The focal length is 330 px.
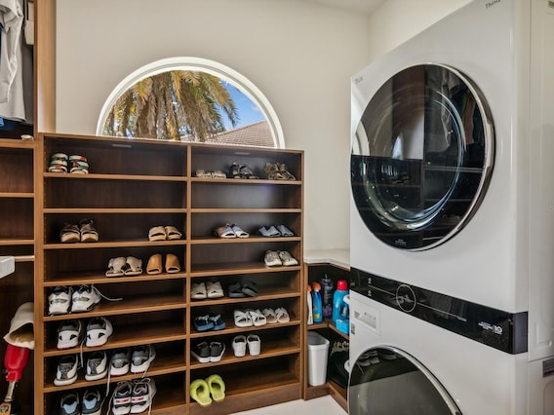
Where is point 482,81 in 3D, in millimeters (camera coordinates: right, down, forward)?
(562, -346, 917)

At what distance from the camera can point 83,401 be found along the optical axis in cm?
174

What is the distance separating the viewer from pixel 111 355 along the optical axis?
6.19 ft

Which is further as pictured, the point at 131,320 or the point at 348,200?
the point at 348,200

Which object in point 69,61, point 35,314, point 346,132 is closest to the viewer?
point 35,314

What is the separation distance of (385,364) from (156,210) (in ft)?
4.38

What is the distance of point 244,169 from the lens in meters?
2.10

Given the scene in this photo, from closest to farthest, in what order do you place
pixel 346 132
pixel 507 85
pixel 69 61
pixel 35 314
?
pixel 507 85, pixel 35 314, pixel 69 61, pixel 346 132

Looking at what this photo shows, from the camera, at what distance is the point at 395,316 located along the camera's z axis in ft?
3.97

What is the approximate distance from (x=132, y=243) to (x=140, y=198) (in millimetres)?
376

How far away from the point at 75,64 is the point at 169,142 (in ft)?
2.47

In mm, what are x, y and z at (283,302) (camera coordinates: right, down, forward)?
(44, 682, 2383)

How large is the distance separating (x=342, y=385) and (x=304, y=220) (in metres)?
1.11

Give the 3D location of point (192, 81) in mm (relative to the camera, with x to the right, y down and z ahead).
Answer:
(-615, -918, 2414)

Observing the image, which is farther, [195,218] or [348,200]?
[348,200]

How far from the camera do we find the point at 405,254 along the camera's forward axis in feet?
3.81

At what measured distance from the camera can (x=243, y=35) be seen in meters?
2.31

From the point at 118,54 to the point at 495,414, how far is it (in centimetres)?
244

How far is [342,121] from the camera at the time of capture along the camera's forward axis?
259 cm

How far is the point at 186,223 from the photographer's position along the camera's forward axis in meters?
1.89

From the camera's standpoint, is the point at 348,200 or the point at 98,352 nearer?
the point at 98,352

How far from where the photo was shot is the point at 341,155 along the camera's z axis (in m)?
2.59

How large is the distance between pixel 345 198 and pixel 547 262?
5.69 ft
